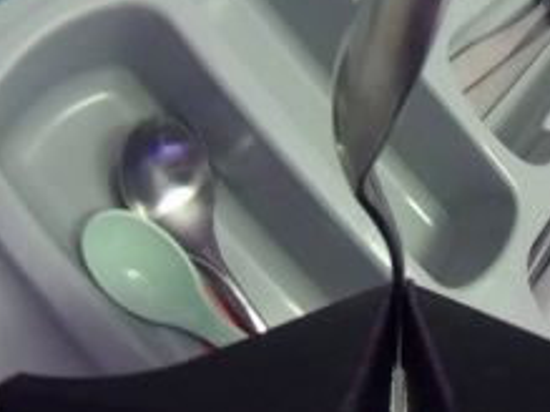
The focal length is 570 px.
What's the camera depth reading for the pale green spoon at x=149, y=267? No need to be exact. Use a full sentence. The pale green spoon at x=149, y=267 sits 0.15m from the camera.
What's the camera depth reading for the spot at x=433, y=272? No need to be exact. Use a full sentence. The spot at x=433, y=272 sits 0.17m from the camera.
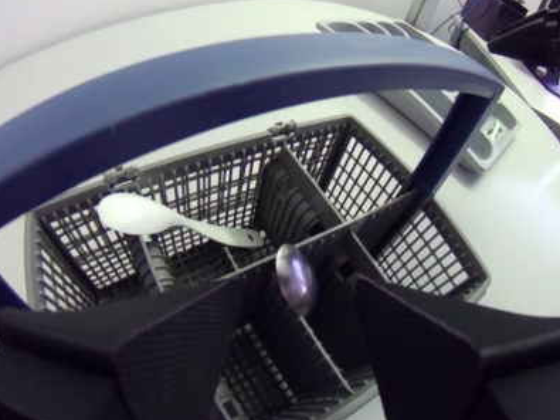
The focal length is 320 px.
What's the camera depth reading for the metal spoon at x=294, y=275? No need to be exact. Use a full sentence. The metal spoon at x=294, y=275 sits 0.13m from the camera.
What's the camera depth reading for the white plastic spoon at x=163, y=223? No need to be exact. Use a full sentence. The white plastic spoon at x=163, y=223 sits 0.16m from the camera.
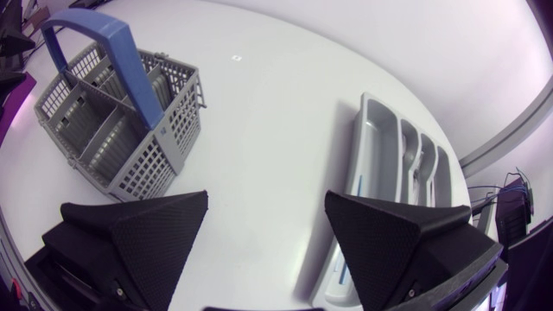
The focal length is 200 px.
What's the camera depth reading for the organizer at x=367, y=164? No need to be exact. Use a full sentence. The organizer at x=367, y=164 sits 0.32m from the camera.
What's the camera depth reading for the spot at x=226, y=191? No need to be exact. Use a full sentence. The spot at x=226, y=191 sits 0.25m from the camera.
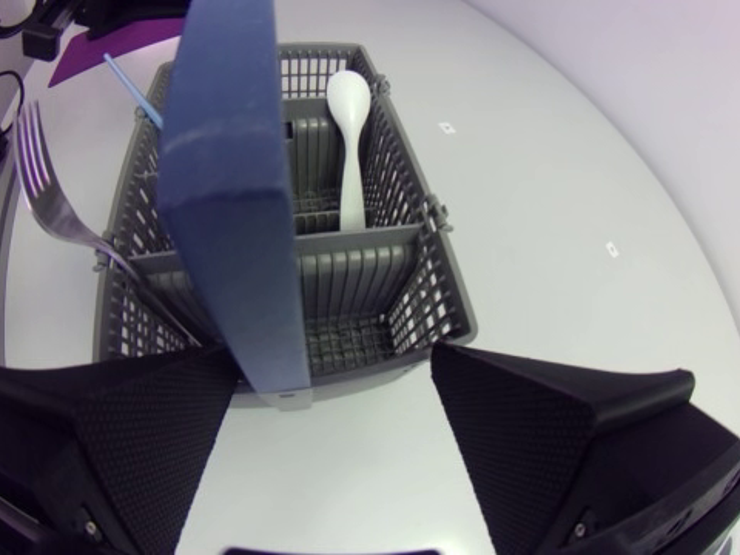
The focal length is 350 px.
What's the camera depth reading for the white spoon at x=347, y=108? No need to be exact. Use a full sentence. The white spoon at x=347, y=108 sits 0.20m from the camera.
What's the camera depth reading for the spot at x=572, y=181? No need to be exact. Use a full sentence. The spot at x=572, y=181 sits 0.37m from the camera.
